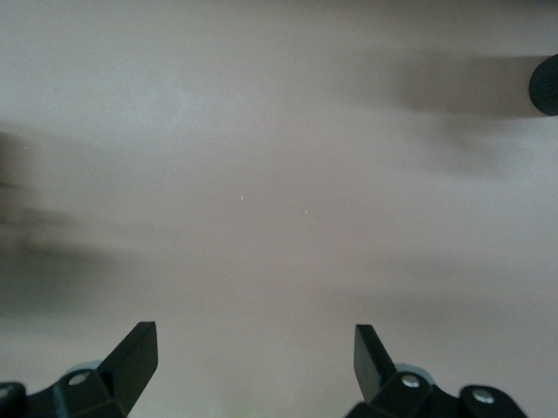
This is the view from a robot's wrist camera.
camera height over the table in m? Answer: 0.594 m
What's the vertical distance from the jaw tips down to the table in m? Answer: 0.442 m
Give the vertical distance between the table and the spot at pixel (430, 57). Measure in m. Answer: 0.000 m
